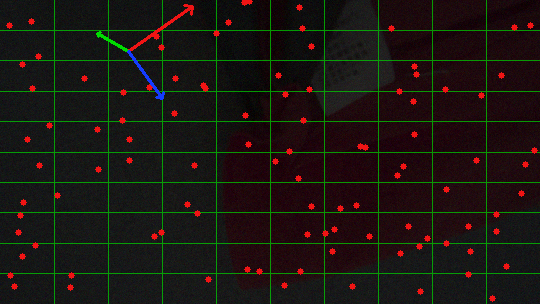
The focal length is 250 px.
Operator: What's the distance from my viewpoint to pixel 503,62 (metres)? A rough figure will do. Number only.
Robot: 0.09
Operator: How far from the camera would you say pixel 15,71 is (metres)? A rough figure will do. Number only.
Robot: 0.08
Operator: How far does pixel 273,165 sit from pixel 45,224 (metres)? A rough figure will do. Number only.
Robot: 0.10
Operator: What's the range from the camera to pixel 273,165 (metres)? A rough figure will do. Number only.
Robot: 0.09
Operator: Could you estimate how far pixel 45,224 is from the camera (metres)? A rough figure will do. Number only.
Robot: 0.10
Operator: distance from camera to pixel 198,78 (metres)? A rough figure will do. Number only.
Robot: 0.09
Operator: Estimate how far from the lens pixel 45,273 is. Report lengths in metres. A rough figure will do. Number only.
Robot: 0.11
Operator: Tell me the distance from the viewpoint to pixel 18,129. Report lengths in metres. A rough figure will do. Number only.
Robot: 0.09
